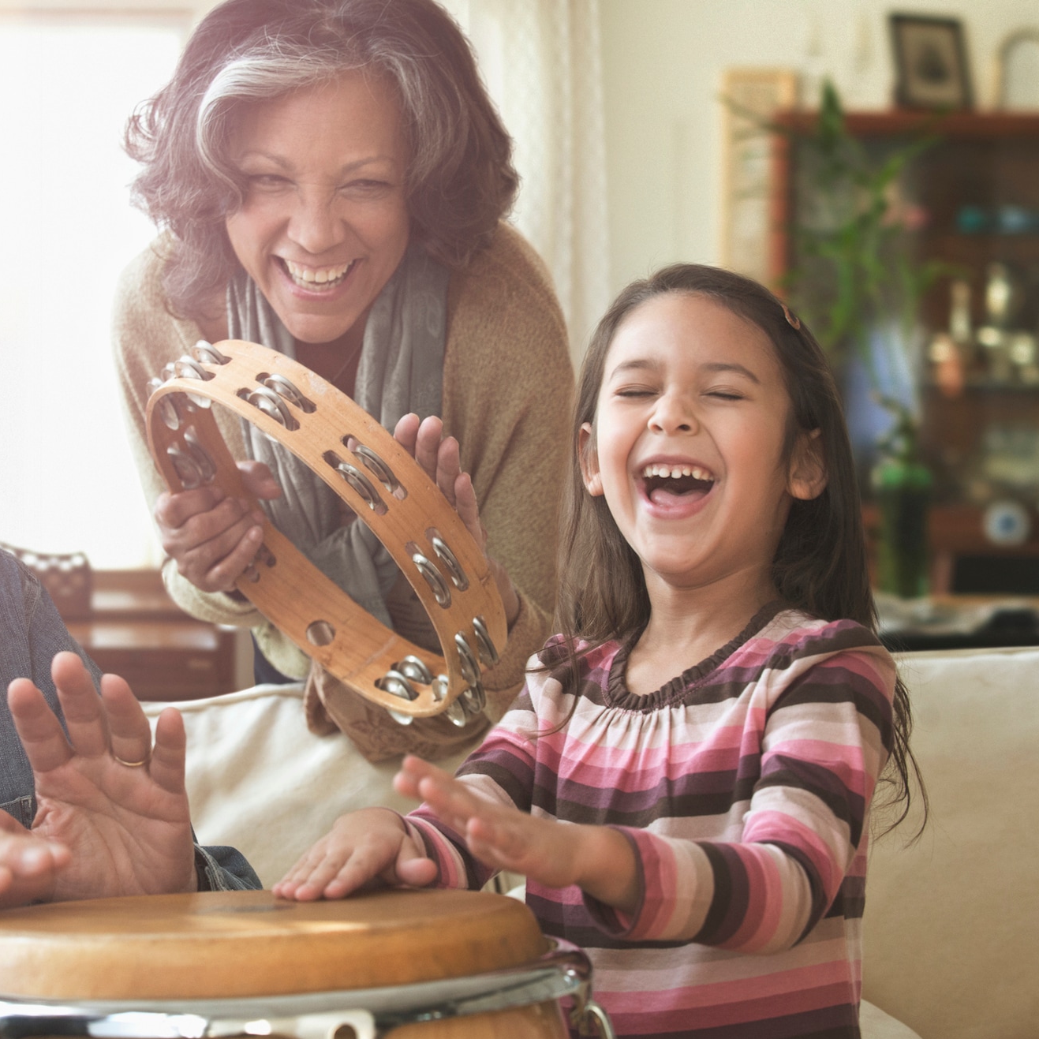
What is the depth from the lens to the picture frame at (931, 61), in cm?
450.0
